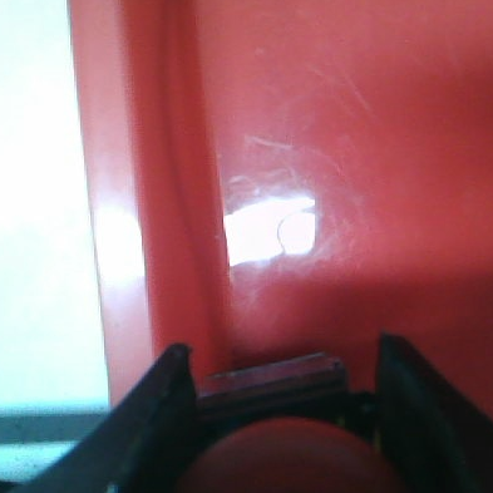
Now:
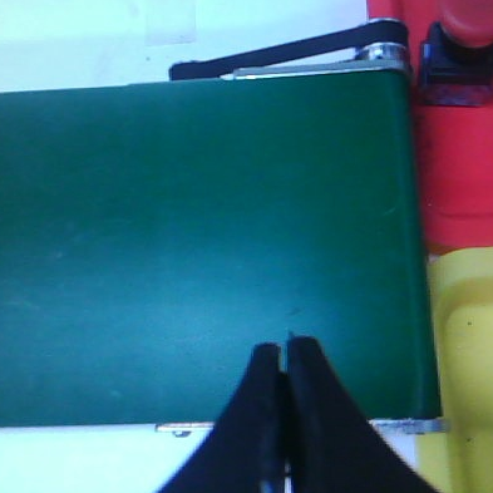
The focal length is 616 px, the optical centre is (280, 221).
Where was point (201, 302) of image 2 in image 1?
out of view
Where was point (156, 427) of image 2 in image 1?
out of view
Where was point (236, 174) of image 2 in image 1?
out of view
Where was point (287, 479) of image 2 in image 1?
on the gripper
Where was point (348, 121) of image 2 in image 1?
out of view
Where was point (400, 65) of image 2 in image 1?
out of view
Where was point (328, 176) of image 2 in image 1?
out of view
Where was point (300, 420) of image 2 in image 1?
on the gripper
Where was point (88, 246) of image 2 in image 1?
out of view
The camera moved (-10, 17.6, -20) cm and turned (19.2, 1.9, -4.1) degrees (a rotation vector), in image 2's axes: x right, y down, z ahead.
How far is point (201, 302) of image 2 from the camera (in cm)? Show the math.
Same point in image 1: out of view, so can't triangulate
Estimated depth ≈ 25.4 cm
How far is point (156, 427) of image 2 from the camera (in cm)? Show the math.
Same point in image 1: out of view, so can't triangulate
Estimated depth ≈ 24.3 cm
